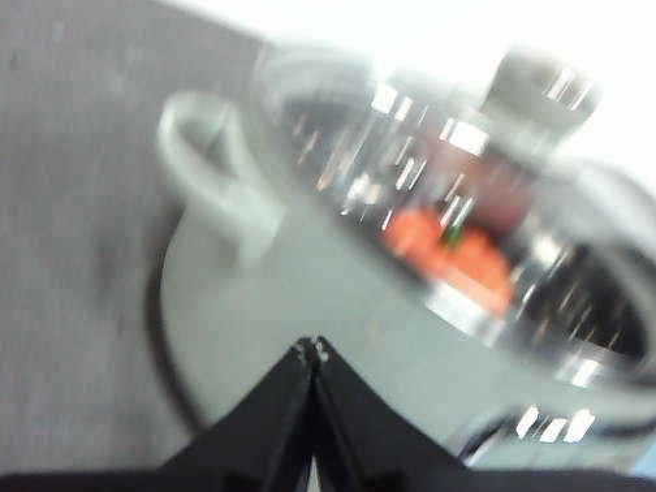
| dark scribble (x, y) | Can't see any dark scribble |
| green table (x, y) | No green table in this image |
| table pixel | [17, 251] |
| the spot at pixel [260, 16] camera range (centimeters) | 77.2 |
